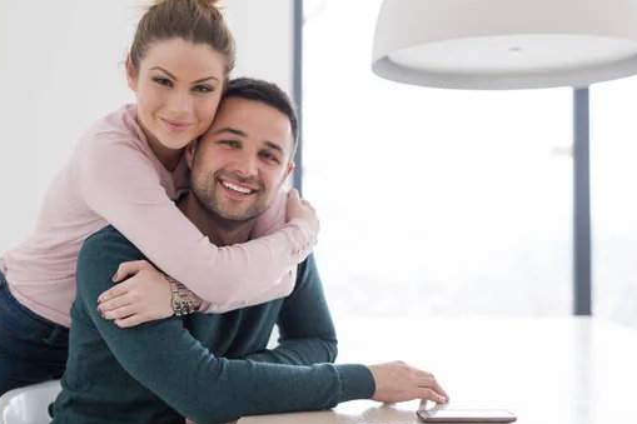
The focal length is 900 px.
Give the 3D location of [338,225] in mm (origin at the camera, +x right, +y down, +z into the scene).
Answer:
(107, 73, 4798)

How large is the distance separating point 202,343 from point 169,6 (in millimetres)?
664

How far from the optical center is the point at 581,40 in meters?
1.86

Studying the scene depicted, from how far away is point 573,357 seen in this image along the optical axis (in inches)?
85.7

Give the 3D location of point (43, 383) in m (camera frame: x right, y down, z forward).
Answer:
(-0.57, 0.36, 1.87)

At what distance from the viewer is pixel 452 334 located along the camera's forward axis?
2.67 m

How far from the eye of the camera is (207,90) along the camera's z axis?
1787 mm

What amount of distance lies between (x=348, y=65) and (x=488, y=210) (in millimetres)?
1081

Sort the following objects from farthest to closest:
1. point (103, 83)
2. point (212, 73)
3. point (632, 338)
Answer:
point (103, 83), point (632, 338), point (212, 73)

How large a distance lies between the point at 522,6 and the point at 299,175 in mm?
3179

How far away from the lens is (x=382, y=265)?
4835 mm

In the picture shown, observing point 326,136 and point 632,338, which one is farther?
point 326,136

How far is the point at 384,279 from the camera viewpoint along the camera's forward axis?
191 inches

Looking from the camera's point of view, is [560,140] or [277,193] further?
[560,140]

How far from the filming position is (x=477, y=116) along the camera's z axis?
4767 mm

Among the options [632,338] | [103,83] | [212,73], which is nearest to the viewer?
[212,73]

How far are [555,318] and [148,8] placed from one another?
196cm

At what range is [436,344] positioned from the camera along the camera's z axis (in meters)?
2.43

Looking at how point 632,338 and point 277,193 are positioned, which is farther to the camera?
point 632,338

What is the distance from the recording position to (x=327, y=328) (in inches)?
75.1

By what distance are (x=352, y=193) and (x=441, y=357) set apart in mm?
2632

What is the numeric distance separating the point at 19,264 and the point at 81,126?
2420 mm

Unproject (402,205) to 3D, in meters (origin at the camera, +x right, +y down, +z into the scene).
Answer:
(0.45, -0.03, 4.80)
